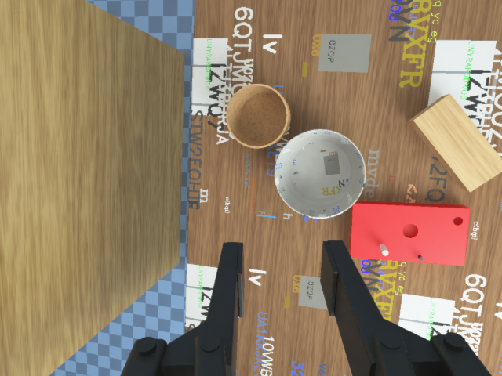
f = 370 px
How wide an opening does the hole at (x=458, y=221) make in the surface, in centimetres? 1cm
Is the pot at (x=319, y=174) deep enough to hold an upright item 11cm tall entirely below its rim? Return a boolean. false
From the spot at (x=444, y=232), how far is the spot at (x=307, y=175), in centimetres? 19cm
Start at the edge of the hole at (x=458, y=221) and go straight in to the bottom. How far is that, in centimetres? 1cm
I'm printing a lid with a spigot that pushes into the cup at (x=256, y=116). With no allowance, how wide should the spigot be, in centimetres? 7cm
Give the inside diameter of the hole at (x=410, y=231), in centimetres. 2cm
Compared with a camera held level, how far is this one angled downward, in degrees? 75 deg
